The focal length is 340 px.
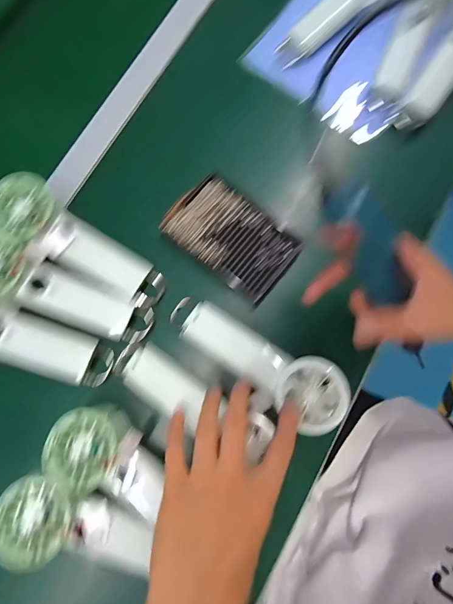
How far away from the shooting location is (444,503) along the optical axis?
1.049 feet

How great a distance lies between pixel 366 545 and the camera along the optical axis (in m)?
0.345

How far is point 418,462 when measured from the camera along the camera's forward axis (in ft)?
1.190

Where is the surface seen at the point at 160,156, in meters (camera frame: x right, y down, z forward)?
(-0.191, -0.421, 0.977)

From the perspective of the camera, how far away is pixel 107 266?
373 mm

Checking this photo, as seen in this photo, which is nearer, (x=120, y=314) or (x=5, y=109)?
(x=120, y=314)

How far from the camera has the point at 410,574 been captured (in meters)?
0.294

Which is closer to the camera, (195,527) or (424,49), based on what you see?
(195,527)

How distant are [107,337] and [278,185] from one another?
2.490 feet

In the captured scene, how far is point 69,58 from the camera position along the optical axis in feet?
1.481

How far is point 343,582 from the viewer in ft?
1.091

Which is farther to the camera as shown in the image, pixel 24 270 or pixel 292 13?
pixel 292 13

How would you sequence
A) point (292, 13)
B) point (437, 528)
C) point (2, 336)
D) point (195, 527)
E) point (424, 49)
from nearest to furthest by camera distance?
point (195, 527) < point (437, 528) < point (2, 336) < point (424, 49) < point (292, 13)

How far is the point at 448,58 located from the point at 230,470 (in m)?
0.521

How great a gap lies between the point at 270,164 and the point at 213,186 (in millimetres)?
617

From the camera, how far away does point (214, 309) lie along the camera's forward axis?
0.370 metres

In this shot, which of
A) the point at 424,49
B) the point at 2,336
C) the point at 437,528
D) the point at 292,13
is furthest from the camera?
the point at 292,13

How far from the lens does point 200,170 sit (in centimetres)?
100.6

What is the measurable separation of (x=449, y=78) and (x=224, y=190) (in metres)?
0.302

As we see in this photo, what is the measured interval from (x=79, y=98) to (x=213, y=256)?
1.046ft

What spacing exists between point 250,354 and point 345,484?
20.8cm

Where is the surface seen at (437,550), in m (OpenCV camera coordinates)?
(0.174, 0.205, 0.291)

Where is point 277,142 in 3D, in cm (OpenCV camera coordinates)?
(13.3, -42.2, 90.0)
